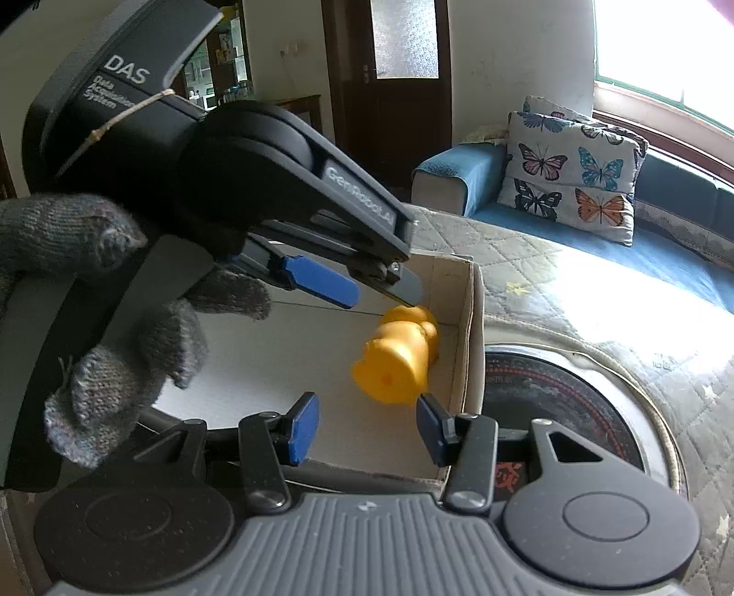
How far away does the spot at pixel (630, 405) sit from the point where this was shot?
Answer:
Roughly 8.5 inches.
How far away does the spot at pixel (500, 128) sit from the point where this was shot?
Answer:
Roughly 56.5 inches.
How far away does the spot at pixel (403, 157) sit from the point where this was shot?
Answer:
Roughly 83.3 inches.
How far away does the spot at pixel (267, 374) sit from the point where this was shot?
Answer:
Roughly 10.5 inches.
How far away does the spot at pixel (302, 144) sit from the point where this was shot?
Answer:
Roughly 3.4 inches.
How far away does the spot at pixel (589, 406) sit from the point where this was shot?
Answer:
Roughly 8.8 inches.
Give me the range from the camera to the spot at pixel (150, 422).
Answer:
Roughly 6.2 inches.
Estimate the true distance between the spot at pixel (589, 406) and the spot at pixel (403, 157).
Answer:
Roughly 87.2 inches.
